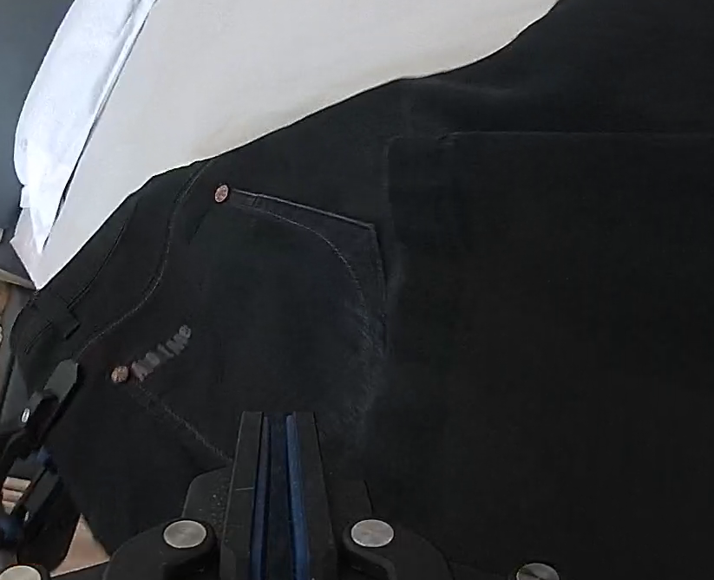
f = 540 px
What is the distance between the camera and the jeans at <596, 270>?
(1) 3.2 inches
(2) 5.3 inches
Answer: 2
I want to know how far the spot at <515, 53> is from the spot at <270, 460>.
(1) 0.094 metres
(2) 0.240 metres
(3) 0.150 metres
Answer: 3
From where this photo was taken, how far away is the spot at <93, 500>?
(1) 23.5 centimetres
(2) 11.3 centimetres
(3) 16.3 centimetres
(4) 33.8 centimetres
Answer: 1
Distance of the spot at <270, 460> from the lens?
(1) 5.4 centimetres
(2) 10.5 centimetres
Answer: 2
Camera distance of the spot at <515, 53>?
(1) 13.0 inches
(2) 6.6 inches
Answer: 2
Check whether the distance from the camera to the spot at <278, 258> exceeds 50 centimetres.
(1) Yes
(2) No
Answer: 2
